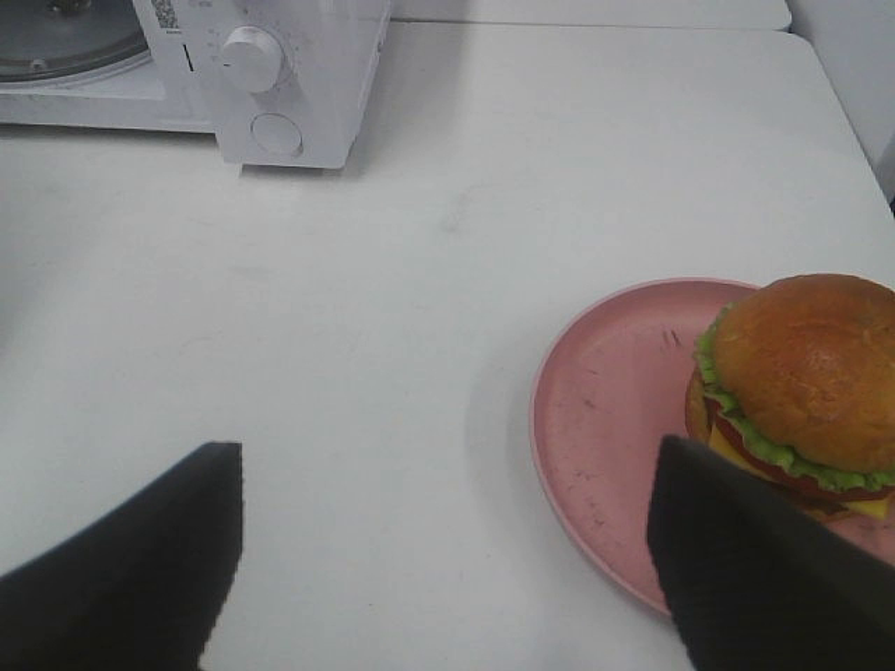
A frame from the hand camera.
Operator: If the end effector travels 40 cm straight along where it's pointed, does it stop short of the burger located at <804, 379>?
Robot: no
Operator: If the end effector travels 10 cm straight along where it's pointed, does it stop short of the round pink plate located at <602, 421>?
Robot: yes
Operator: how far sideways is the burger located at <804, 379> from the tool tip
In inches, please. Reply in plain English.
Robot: The lateral move that lines the hand up with the burger located at <804, 379> is 6.3 in to the right.
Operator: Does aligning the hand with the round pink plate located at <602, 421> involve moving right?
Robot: yes
